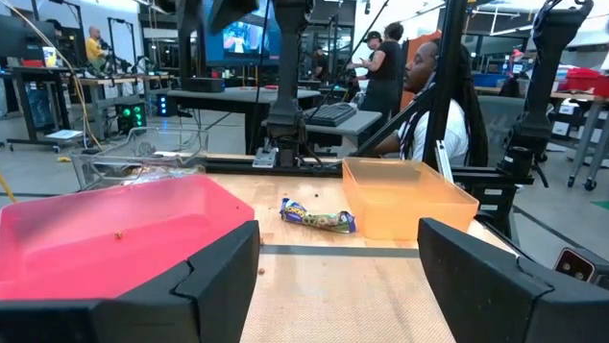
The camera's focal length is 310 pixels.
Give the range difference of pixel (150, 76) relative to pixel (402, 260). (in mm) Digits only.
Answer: 4516
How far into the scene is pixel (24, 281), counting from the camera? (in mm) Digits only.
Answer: 358
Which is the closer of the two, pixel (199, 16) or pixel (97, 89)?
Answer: pixel (199, 16)
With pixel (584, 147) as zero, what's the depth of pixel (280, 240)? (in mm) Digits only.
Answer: -3102
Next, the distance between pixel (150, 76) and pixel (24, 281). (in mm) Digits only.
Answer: 5325
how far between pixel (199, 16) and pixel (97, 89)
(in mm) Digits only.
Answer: 4372
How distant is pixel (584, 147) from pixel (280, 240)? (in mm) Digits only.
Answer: 4566
